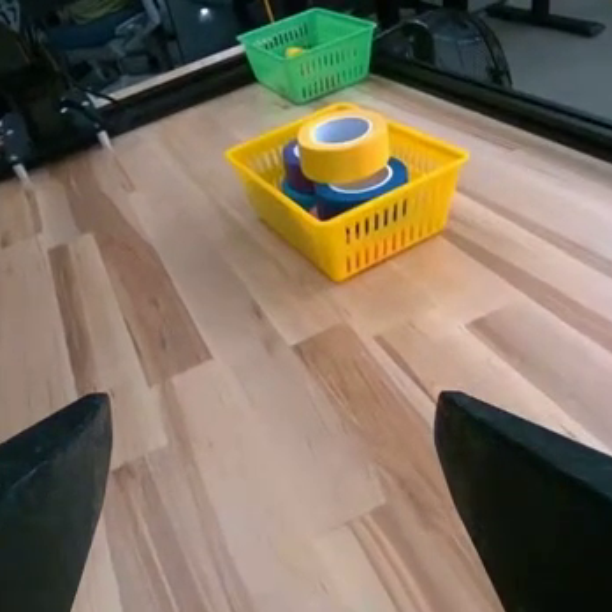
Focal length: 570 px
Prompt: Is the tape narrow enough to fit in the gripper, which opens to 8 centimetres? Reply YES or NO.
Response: YES

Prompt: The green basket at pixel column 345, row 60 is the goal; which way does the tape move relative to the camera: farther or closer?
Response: Farther

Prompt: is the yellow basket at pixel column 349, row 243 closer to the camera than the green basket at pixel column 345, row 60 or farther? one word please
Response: Closer

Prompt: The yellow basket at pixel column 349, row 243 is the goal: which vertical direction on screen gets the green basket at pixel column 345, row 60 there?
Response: Down

